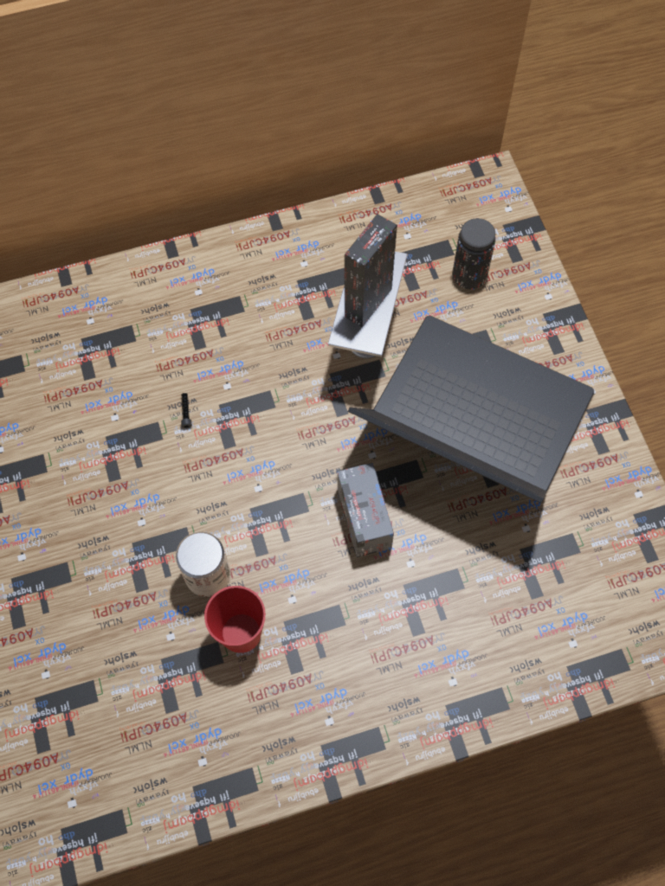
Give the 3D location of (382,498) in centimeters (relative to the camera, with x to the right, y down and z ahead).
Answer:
(7.8, 8.8, 169.6)

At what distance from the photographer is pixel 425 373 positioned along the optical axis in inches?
73.05

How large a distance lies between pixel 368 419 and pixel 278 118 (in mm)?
591

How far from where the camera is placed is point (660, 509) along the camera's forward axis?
176.6 cm

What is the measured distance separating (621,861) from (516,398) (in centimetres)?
103.6

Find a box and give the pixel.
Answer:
[369,270]

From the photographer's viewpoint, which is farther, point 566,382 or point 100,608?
point 566,382

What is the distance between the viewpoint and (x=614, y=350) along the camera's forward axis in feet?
8.762

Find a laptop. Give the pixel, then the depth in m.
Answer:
(481, 407), 1.829 m

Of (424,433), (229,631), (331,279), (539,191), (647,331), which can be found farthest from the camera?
(539,191)

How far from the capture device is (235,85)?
1.756 meters

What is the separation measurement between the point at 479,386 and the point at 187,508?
53.7 centimetres

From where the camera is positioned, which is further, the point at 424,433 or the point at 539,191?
the point at 539,191

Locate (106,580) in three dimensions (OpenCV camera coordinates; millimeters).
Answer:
(-363, 220, 1725)

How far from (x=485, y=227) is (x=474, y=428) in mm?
343

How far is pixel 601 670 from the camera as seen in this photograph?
5.450 ft

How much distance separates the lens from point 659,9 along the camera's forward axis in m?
3.119

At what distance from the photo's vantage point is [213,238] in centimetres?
198.6

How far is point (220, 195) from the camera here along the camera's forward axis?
2001 mm
